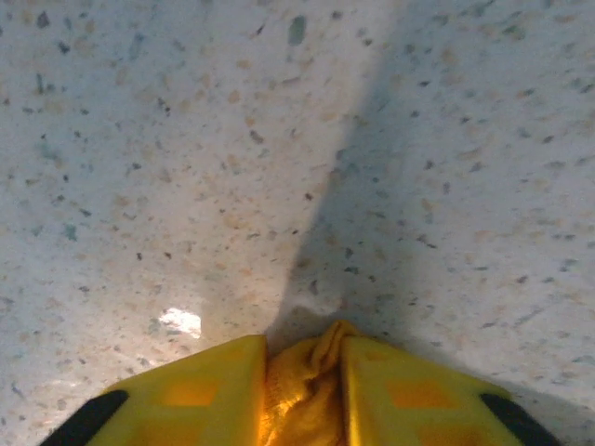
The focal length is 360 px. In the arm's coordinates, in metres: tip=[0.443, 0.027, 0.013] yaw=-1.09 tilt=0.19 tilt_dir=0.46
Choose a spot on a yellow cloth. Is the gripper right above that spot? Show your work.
Yellow cloth: at (305, 395)
Where the gripper would land: (302, 355)
Error right in the image ≈ 0.001 m
Error up in the image ≈ -0.005 m
Image right, in the arm's axes = (cos(yaw), sin(yaw)) = (cos(-1.09), sin(-1.09)) = (0.462, -0.887)
Image up, in the arm's axes = (-sin(yaw), cos(yaw)) = (0.887, 0.462)
Move = error right * image right + error up * image up = 0.001 * (0.462, -0.887) + (-0.005) * (0.887, 0.462) = (-0.004, -0.003) m
New position = tip + move = (0.443, 0.027) + (-0.004, -0.003) = (0.439, 0.024) m
Distance to move = sqrt((-0.004)^2 + (-0.003)^2) = 0.005 m
Lined up (within 0.02 m)? 0.005 < 0.02, so yes
